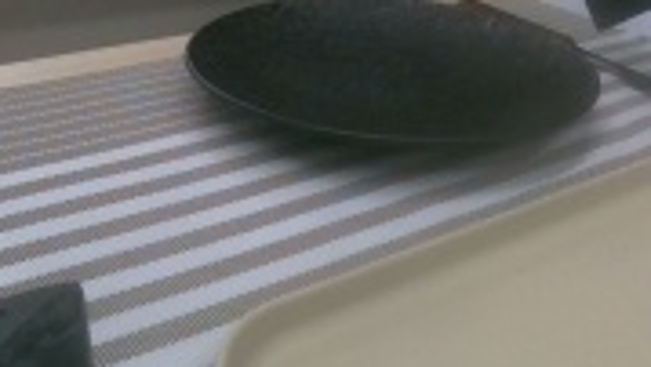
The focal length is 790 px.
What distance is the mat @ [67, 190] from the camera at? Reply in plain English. The camera is 318 millimeters from the mat @ [67, 190].
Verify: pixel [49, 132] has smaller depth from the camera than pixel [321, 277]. No.
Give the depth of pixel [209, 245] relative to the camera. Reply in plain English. I'd say 286 millimeters.
